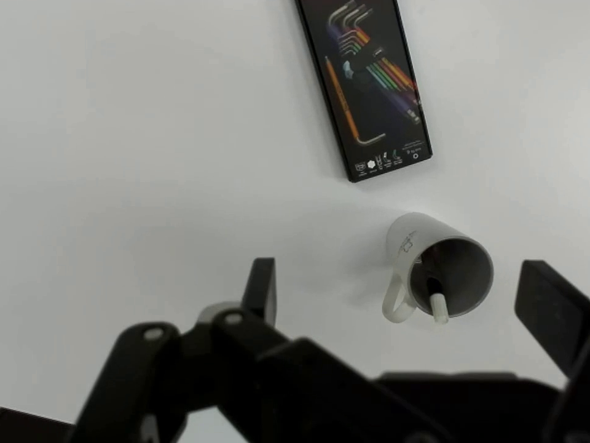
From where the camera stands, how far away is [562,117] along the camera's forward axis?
20.23 inches

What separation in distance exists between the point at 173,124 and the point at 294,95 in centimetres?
13.7

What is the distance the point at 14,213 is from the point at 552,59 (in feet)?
2.072

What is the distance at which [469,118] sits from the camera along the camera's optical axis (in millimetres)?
512

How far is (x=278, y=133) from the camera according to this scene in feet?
1.674

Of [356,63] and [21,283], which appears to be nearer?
[356,63]

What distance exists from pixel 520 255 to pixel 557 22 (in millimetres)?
271

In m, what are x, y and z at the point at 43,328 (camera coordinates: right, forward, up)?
(-0.305, 0.562, -0.130)

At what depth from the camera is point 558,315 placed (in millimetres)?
130

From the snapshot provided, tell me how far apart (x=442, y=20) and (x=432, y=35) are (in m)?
0.019

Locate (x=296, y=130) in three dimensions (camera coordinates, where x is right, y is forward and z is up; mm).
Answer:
(2, 510, 102)

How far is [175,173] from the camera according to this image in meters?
0.518

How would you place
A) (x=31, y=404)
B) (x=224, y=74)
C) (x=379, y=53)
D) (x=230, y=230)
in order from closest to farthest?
(x=379, y=53)
(x=224, y=74)
(x=230, y=230)
(x=31, y=404)

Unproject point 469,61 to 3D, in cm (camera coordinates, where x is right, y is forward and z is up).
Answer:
(19.4, 49.6, 17.8)

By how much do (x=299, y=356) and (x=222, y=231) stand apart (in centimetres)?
45.2

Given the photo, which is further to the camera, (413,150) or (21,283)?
(21,283)

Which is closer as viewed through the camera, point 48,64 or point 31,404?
point 48,64

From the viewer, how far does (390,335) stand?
0.579 m

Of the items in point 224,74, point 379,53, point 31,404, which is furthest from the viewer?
point 31,404

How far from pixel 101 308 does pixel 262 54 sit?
355 mm

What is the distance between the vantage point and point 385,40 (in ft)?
1.502

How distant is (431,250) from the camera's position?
1.612ft

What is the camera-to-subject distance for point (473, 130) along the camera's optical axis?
0.515 m
